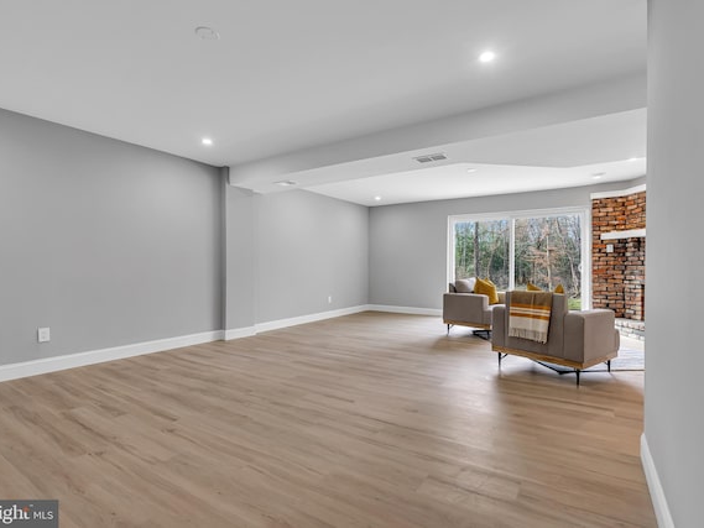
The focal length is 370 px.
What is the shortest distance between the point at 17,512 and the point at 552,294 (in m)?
4.09

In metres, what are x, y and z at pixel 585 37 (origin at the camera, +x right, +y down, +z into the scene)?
(1.59, -1.54, 2.46)

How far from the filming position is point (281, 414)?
287 centimetres

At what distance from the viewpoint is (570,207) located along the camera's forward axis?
6948 millimetres

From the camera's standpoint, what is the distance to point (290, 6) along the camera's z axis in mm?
2254

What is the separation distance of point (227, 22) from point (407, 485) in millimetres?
2938

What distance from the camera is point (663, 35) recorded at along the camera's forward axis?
5.19 ft

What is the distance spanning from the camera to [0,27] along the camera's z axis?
2515 millimetres

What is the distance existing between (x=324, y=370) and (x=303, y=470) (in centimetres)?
200

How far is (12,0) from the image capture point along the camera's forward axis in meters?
2.26

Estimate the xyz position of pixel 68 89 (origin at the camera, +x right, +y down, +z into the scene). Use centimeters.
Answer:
(-247, -152, 337)

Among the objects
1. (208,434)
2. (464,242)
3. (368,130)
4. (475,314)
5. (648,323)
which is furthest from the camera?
(464,242)

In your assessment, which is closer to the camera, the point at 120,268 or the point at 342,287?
the point at 120,268

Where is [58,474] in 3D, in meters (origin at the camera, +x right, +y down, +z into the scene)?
(-1.59, 1.15, 2.11)

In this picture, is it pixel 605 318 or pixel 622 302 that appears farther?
pixel 622 302

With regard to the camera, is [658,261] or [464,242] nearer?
[658,261]

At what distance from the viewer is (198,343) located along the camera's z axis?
18.2ft

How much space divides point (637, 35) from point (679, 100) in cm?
165

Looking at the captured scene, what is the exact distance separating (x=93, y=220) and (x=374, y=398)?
3.83 metres

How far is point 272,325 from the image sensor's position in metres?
6.76

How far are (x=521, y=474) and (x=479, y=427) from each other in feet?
1.95

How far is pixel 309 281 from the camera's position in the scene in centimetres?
765

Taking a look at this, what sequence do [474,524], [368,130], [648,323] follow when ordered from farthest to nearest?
[368,130], [648,323], [474,524]
